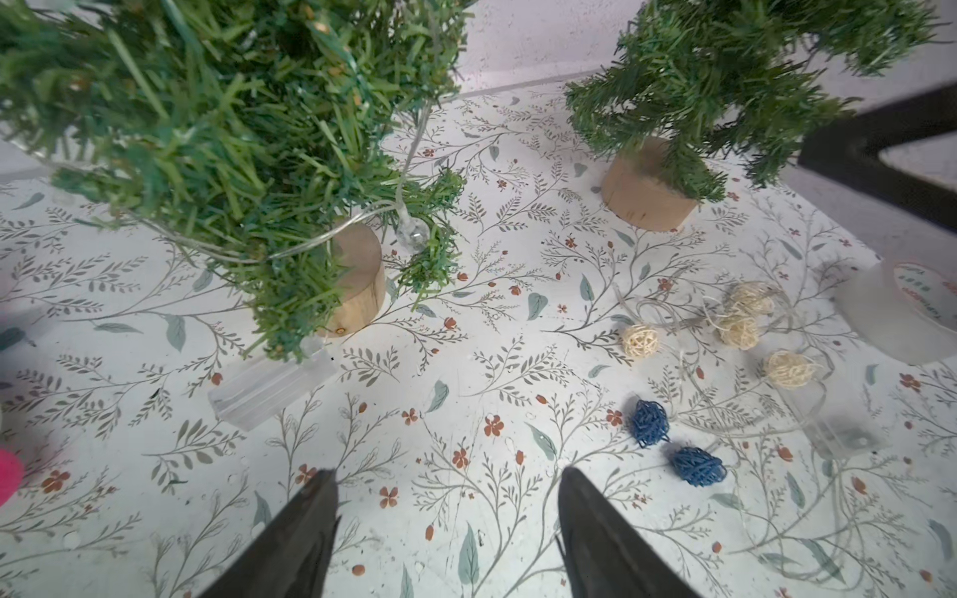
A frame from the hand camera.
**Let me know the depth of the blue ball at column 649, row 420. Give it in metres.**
About 0.272m from the camera.

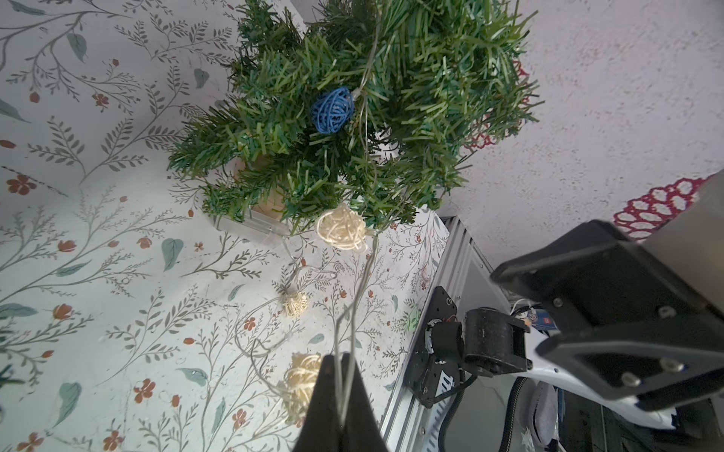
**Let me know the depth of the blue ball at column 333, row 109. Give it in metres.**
About 0.164m from the camera.

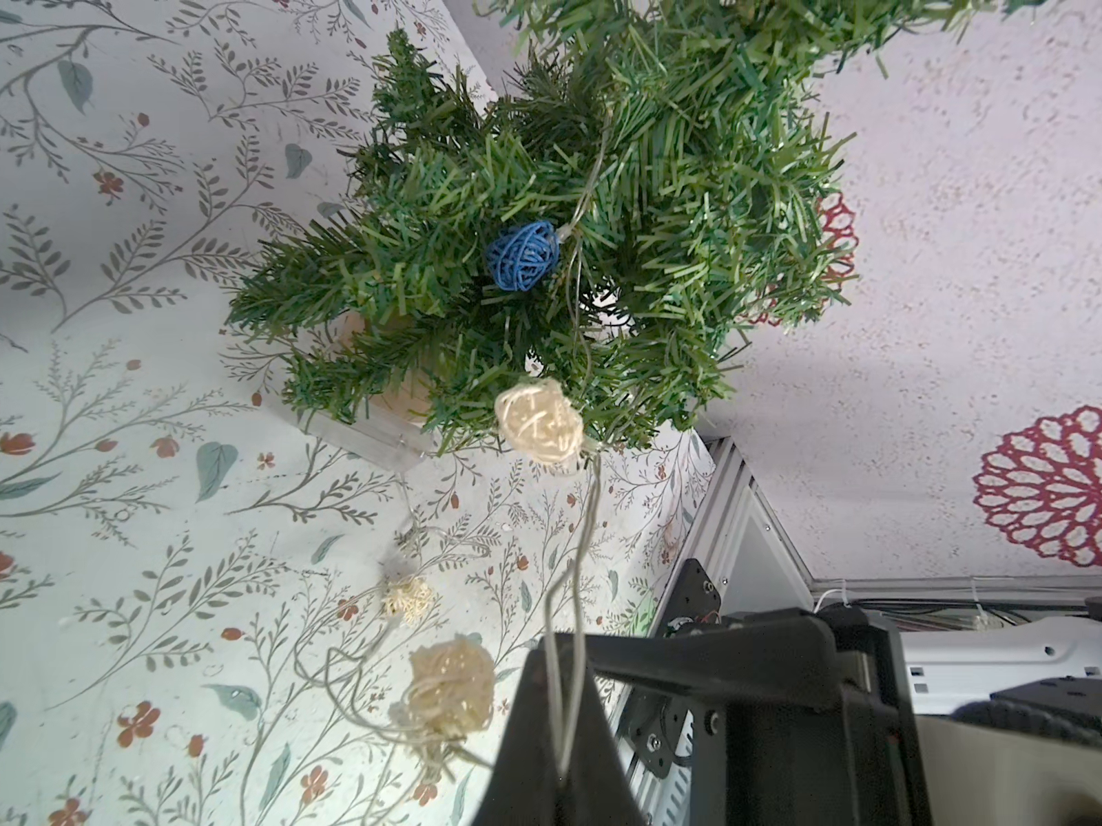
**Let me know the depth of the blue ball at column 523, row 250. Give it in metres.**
About 0.181m from the camera.

